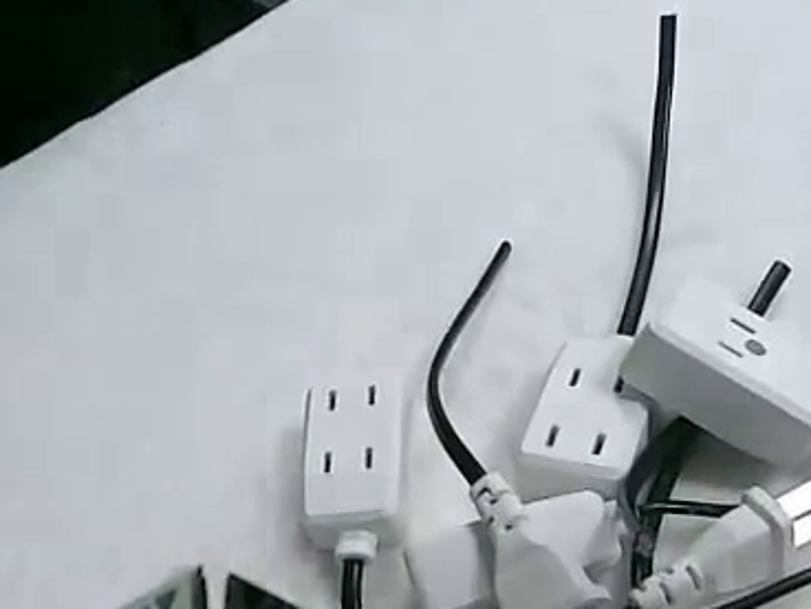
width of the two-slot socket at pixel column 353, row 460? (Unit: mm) around 27 millimetres
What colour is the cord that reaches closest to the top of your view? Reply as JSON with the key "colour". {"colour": "black"}
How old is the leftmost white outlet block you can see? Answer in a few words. Can't tell from the photo.
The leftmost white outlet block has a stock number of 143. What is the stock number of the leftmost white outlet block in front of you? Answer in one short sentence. Its stock number is 143.
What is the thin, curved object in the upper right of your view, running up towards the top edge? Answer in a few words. A piece of cable.
